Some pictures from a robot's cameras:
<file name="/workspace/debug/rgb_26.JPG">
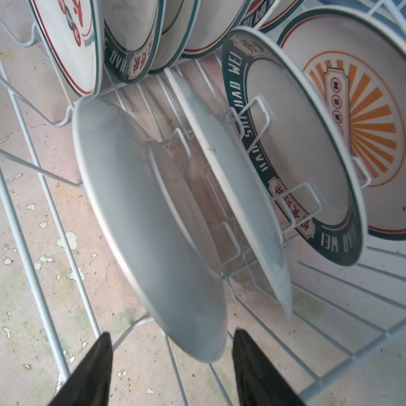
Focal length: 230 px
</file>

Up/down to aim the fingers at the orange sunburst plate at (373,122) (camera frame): up
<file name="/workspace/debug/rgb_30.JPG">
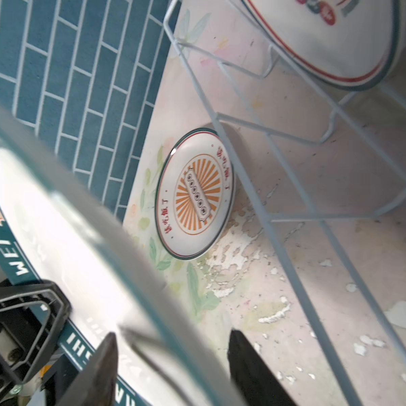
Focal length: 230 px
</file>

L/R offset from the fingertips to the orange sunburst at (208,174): 58 mm right
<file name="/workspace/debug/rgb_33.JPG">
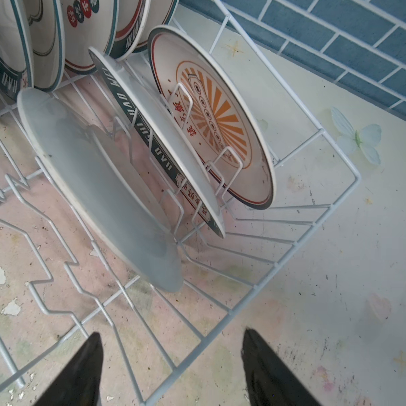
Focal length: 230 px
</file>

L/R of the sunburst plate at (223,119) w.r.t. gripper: right
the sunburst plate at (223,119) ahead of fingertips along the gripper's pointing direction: 131 mm
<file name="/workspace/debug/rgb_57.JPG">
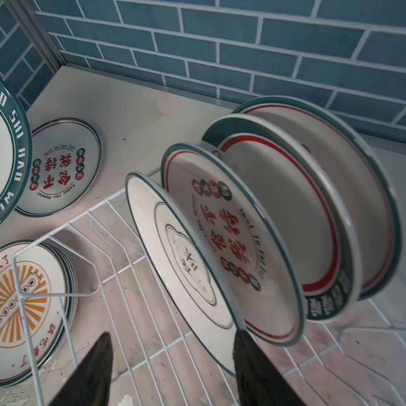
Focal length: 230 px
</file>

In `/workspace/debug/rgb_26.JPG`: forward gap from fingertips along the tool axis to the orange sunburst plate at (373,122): 108 mm
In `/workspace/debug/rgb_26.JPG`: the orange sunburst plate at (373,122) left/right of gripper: right
